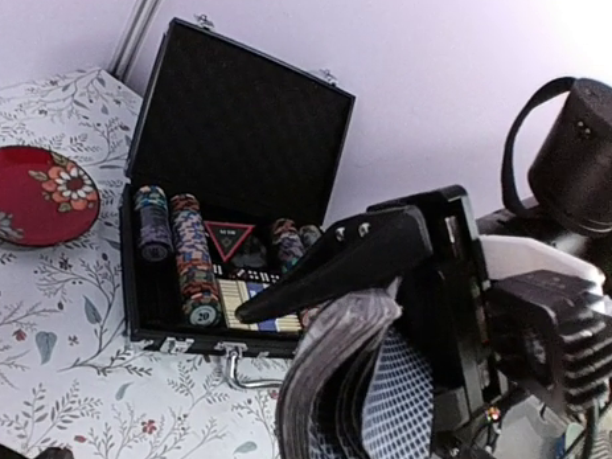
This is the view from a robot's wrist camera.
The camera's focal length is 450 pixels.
Of the red plate @ (x=32, y=193) and point (x=570, y=435), which one is farther from the camera?
=> Point (x=570, y=435).
From where this photo was taken, how far away is point (x=440, y=171)?
=> 26.2 inches.
Tell me the distance between the camera and point (x=481, y=19).
=> 22.0 inches.
point (x=85, y=136) or point (x=324, y=429) nearer to camera
=> Point (x=324, y=429).
Point (x=554, y=139) — depth?
=> 7.6 inches.
What distance is there between the red plate @ (x=32, y=193) and point (x=113, y=135)?
=> 7.6 inches.
How far does the camera sit from point (x=113, y=135)?
=> 23.3 inches.
